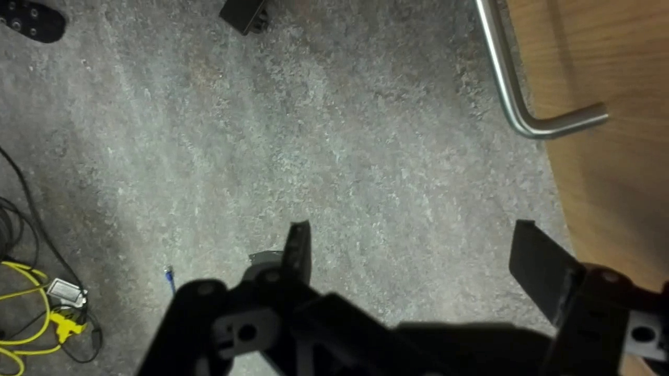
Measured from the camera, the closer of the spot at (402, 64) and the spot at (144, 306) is the spot at (402, 64).
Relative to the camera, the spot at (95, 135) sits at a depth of 1028 mm.
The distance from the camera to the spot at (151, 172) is 1032 mm.
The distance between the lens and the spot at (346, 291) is 1033 mm.
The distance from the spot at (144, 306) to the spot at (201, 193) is 410 mm.
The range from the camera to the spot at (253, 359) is 1149 mm.
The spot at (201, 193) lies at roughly 1026 mm from the camera.
